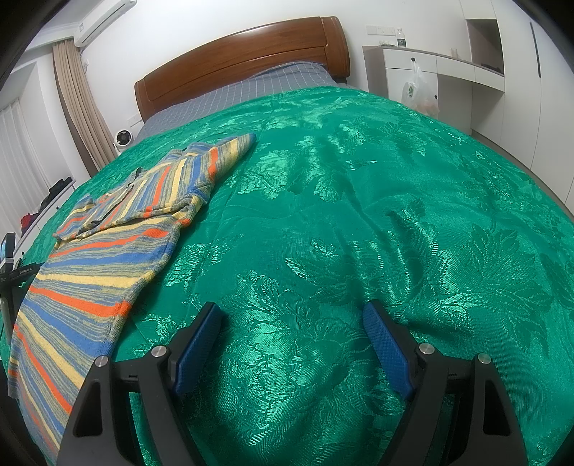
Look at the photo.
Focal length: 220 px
- For this image, is the wooden headboard at (244, 60) less than 300 cm away from the camera? True or false?
- true
- The point at (207, 261) is how far from the camera? Use a full sentence.
- Along the camera's viewing axis, the point at (207, 261) is 13.8 cm out.
- Estimate the distance from the camera to the striped sweater at (104, 247). Use a full sentence.
- The depth at the striped sweater at (104, 247) is 18.3 cm.
- I'd like to know which is nearer the camera: the point at (149, 81) or the point at (309, 272). Use a full sentence.
- Of the point at (309, 272) and the point at (149, 81), the one nearer the lens is the point at (309, 272).
